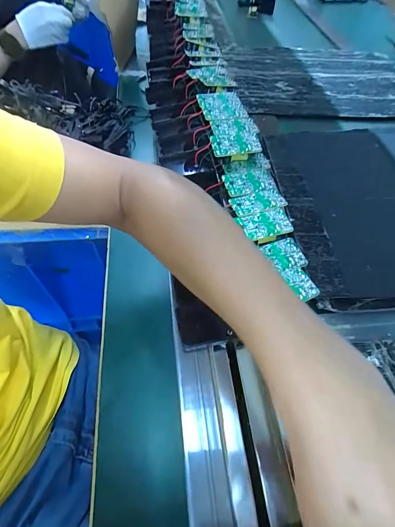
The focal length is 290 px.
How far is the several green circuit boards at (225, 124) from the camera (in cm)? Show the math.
Edges: (220, 92), (240, 155)
Actual size ~ 9.6 cm
Size in pixels = sqrt((240 - 220)**2 + (155 - 92)**2) = 66 px
Distance = focal length * actual size / size in pixels = 290 * 9.6 / 66 = 42.2 cm
